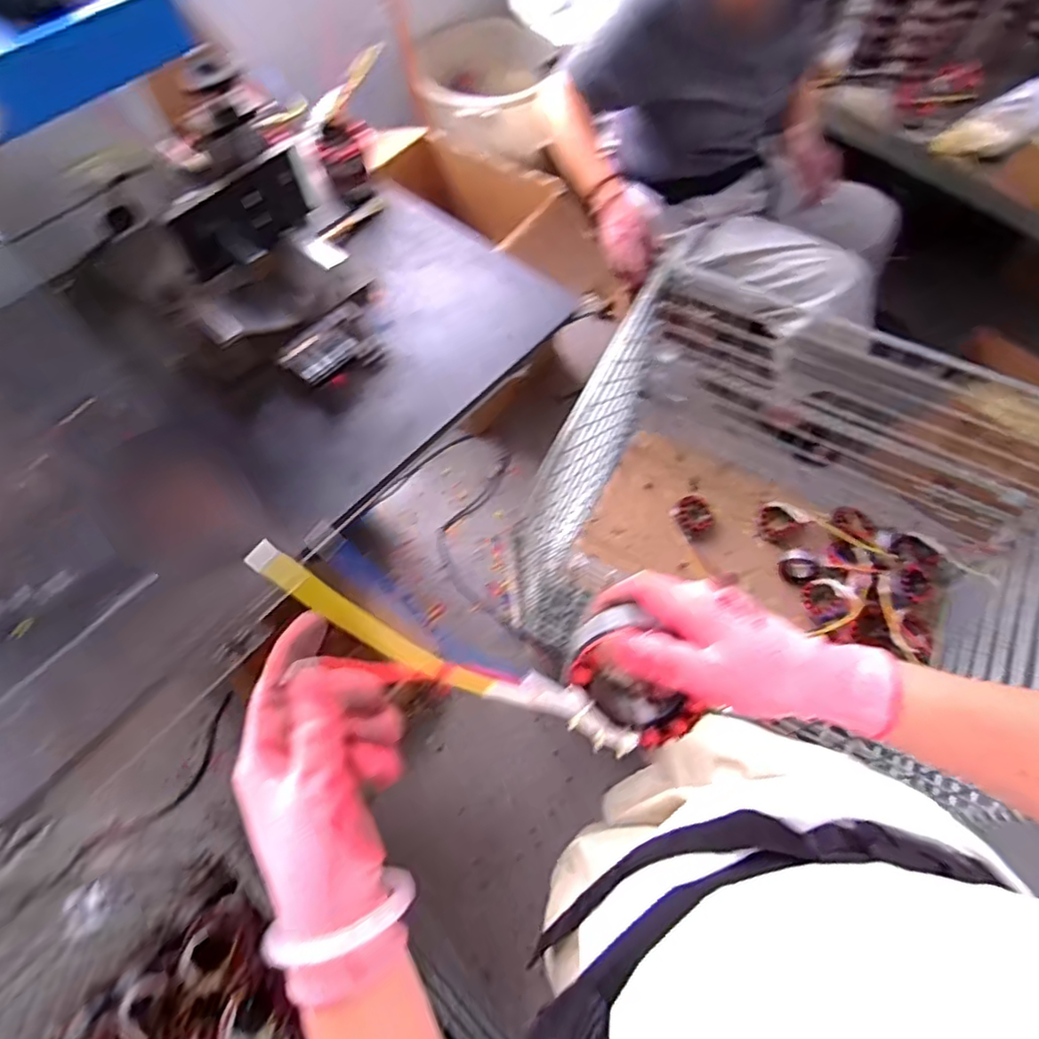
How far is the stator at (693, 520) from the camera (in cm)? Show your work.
Endpoints: (681, 498), (706, 536)
Actual size ~ 10.4 cm
Size in pixels = sqrt((706 - 681)**2 + (536 - 498)**2) = 45 px
Focal length ~ 610 px
Depth = focal length * actual size / size in pixels = 610 * 10.4 / 45 = 141.0 cm
